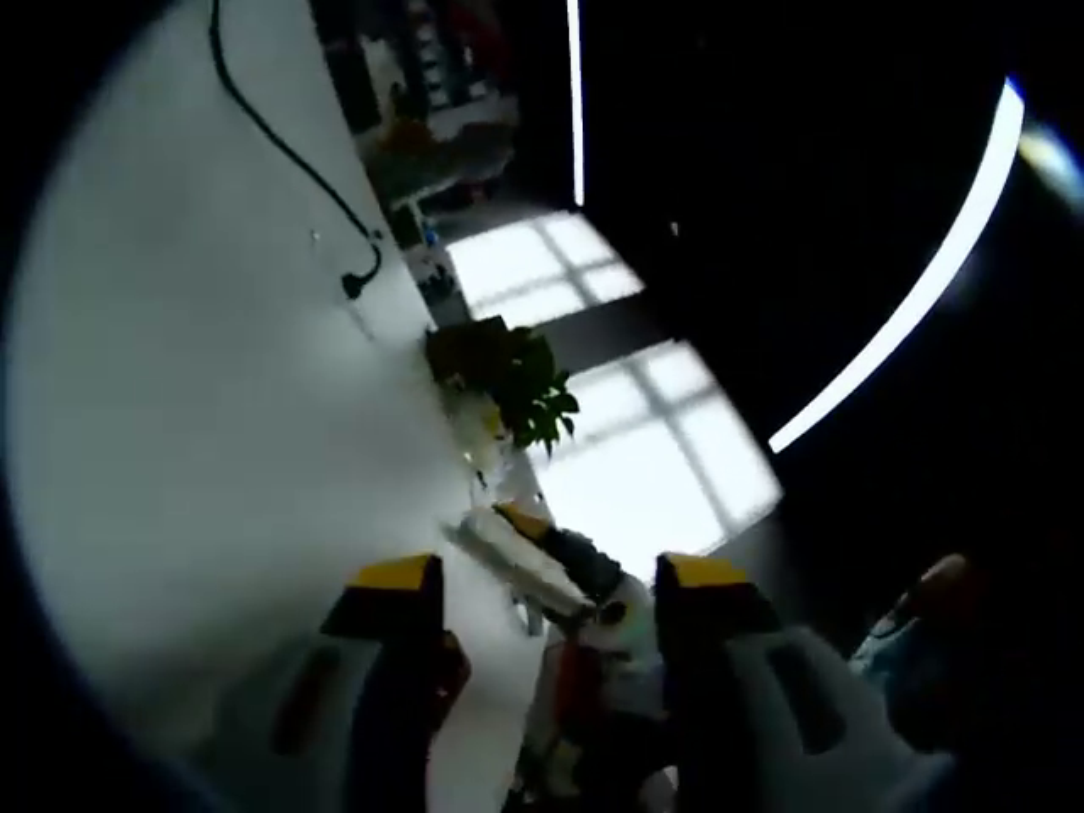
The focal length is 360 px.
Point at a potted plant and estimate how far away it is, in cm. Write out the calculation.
Position in the image: (492, 359)
Edges: (452, 327), (574, 427)
Span in the image = √((574 − 452)² + (427 − 327)²) = 158 px
Real span ≈ 47.6 cm
Distance from the camera = focal length × real span ÷ span in the image = 360 × 47.6 ÷ 158 = 108.5 cm
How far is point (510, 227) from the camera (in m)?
4.046
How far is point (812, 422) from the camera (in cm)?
182.2
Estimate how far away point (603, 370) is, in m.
3.067
